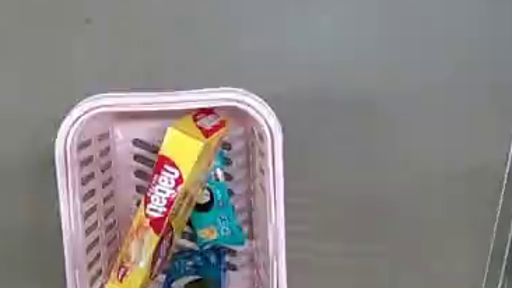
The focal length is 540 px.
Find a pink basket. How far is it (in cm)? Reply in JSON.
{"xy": [109, 136], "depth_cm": 60.9}
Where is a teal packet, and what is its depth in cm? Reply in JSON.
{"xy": [214, 222], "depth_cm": 60.2}
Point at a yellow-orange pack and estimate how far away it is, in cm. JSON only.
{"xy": [189, 146], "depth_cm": 49.6}
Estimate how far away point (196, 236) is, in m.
0.649
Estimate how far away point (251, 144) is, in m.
0.593
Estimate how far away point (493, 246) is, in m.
0.647
